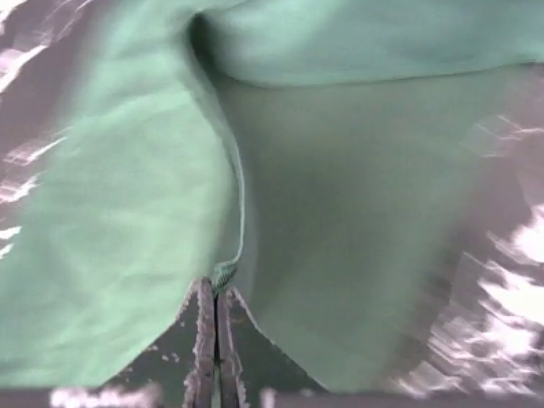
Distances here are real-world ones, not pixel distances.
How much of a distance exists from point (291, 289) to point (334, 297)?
0.024 m

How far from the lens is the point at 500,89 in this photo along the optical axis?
1.038ft

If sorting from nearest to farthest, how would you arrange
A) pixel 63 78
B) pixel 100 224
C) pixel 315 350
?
pixel 315 350, pixel 100 224, pixel 63 78

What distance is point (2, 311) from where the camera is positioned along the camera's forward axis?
1.044 ft

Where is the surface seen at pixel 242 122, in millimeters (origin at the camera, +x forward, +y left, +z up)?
(328, 18, 49)

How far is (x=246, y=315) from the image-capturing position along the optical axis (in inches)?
4.66

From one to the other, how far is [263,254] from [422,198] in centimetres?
9.4

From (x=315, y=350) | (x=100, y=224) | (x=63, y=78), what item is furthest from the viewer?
(x=63, y=78)

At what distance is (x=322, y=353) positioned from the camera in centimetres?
29.3

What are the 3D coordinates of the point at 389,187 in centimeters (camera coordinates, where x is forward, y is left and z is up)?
(31.0, -6.5, 0.9)

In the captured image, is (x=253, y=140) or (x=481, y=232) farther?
(x=253, y=140)

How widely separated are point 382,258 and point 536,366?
0.304ft

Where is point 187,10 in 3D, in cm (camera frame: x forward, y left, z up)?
(34.9, 5.5, 12.5)

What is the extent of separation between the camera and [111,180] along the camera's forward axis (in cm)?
32.9

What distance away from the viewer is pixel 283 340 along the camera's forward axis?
0.297 meters

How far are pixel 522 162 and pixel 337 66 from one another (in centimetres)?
11.6

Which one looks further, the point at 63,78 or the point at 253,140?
the point at 63,78

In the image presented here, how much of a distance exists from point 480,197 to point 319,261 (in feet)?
0.307

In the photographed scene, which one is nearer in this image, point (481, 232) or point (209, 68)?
point (481, 232)

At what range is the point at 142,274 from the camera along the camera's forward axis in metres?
0.314

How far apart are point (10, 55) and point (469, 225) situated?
315 millimetres

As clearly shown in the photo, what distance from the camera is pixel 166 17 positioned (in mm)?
350

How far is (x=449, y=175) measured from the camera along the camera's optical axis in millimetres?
308
